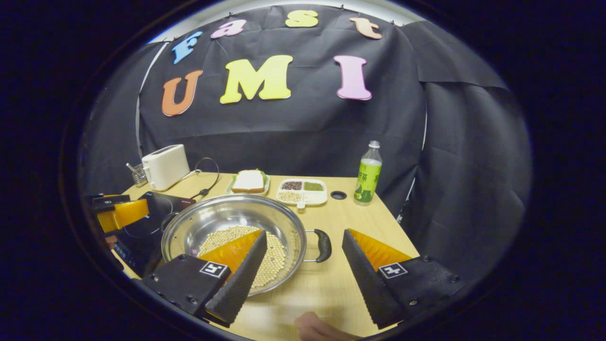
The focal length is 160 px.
I need the actual distance from the wooden table located at (331, 283) to the surface at (342, 175), not the on-screen one. Use centimeters.
Estimated: 64.4cm.
how far away is the wooden table located at (331, 283) from the camera in this shot
Use centimeters.
Roughly 20.4cm.
I wonder if the surface at (204, 262) is further away from the camera than the surface at (354, 196). Reply YES or NO.
NO
Where along the depth axis is the surface at (253, 159), counting from the camera? Use centimeters.
Roughly 73.4cm from the viewpoint.
Checking: how far is the surface at (288, 184) from my camera right now? Use centimeters.
The depth is 55.0cm.
